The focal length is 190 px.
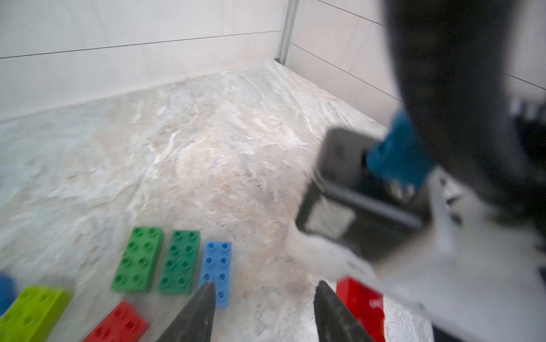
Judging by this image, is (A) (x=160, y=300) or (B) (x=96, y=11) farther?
(B) (x=96, y=11)

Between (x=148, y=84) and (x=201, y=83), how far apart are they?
0.387 feet

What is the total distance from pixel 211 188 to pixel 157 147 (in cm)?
12.3

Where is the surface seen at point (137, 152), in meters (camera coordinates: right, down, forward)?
(-0.208, -0.040, 0.310)

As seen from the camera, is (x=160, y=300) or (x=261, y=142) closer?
(x=160, y=300)

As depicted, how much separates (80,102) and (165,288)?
16.03 inches

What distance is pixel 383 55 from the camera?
0.51 m

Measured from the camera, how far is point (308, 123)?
1.475 feet

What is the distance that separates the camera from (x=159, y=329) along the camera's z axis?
0.594ft

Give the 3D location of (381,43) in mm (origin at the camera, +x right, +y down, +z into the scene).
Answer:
(307, -336, 504)

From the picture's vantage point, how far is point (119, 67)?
395 mm

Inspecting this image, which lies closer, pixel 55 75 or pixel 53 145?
pixel 53 145

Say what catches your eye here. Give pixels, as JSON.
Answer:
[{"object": "held red brick", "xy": [361, 304]}]

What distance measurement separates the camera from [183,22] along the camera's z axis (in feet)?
1.41

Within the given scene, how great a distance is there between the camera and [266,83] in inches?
21.40

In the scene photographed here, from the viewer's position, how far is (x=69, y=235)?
0.22 meters

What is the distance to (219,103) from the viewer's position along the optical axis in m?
0.44

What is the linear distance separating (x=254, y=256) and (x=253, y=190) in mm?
96
